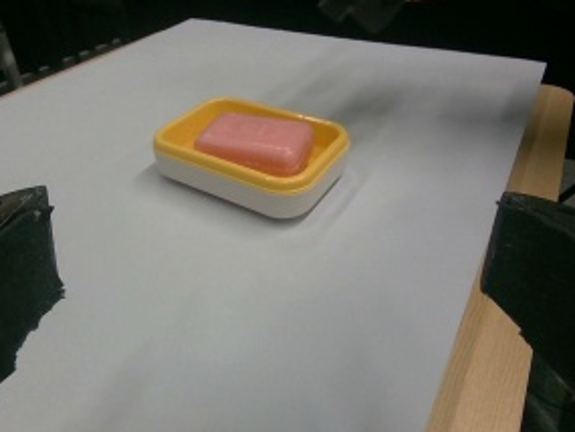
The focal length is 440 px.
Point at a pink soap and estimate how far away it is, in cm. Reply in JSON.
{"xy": [261, 142], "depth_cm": 29.7}
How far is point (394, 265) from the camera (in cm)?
25.3
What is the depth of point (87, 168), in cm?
36.3
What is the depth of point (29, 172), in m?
0.36
